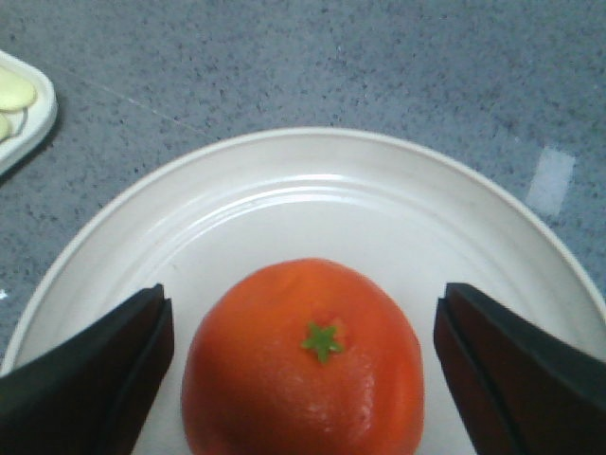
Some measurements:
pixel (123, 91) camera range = 25 centimeters
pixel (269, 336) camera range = 12 centimeters
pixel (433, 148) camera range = 23 centimeters
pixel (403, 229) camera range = 20 centimeters
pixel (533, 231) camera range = 17 centimeters
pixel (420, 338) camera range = 17 centimeters
